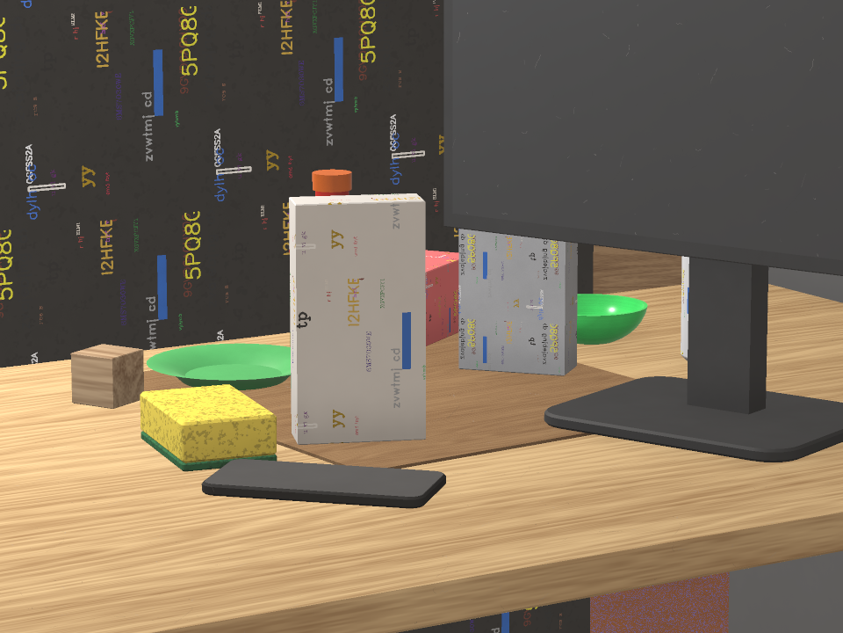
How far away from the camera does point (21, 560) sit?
6.475ft

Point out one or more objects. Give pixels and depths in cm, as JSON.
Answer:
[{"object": "box", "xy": [357, 318], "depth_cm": 225.6}, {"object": "cube", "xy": [107, 375], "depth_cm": 239.2}]

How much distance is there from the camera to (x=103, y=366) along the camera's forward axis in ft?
7.849

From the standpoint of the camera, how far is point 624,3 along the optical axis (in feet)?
7.595

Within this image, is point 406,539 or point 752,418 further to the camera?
point 752,418

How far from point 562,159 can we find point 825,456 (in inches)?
12.59

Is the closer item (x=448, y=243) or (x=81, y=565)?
(x=81, y=565)

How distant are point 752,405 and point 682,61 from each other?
26.5cm

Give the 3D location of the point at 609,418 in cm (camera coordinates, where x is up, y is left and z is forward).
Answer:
(-7.7, -14.2, 230.5)

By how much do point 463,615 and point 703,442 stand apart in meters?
0.367

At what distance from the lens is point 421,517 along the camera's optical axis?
2076mm

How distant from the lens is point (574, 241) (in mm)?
2378

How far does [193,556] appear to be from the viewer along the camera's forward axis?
198.1cm

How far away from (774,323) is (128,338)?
2.050ft

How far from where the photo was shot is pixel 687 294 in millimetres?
2546

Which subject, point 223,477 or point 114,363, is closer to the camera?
point 223,477

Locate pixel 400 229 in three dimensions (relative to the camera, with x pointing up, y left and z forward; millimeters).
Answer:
(63, 15, 2248)

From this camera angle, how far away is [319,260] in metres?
2.243
